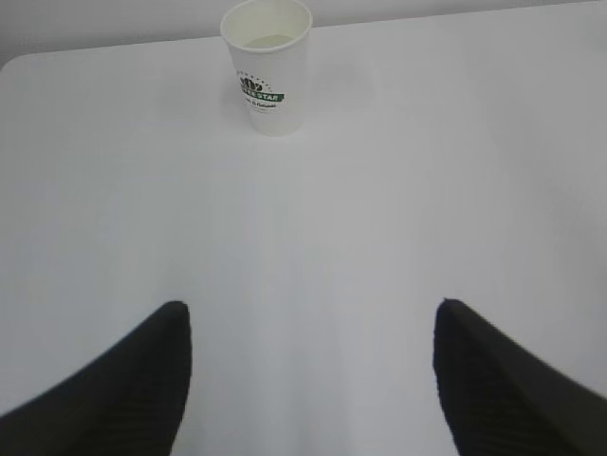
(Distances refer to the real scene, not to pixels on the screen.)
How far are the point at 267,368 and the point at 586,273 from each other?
0.872 ft

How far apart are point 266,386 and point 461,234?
0.210 m

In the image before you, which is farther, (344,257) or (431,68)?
(431,68)

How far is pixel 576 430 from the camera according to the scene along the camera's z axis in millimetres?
67

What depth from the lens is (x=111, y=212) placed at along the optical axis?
1.471 ft

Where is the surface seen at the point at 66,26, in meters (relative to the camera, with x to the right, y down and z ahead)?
(-0.311, -0.245, 0.618)

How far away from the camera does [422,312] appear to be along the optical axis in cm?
36.8

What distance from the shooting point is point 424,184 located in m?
0.450

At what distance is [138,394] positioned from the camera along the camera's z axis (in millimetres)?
85

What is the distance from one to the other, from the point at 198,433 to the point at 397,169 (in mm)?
293

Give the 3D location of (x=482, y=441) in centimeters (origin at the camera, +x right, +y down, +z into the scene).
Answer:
(3.4, 4.4, 9.0)

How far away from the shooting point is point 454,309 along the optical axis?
10.8 centimetres

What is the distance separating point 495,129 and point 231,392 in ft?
1.201

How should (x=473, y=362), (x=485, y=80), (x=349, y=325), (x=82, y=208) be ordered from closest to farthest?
(x=473, y=362), (x=349, y=325), (x=82, y=208), (x=485, y=80)

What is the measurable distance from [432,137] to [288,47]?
0.182m

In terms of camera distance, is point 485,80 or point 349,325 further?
point 485,80

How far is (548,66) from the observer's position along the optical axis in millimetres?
550

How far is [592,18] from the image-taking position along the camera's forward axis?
1.991ft

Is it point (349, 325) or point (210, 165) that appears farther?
point (210, 165)

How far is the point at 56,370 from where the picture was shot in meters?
0.353

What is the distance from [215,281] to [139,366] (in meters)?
0.313

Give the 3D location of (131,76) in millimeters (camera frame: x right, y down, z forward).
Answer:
(-213, -168, 582)

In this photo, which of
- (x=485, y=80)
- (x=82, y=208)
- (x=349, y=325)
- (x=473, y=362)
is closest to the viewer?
(x=473, y=362)
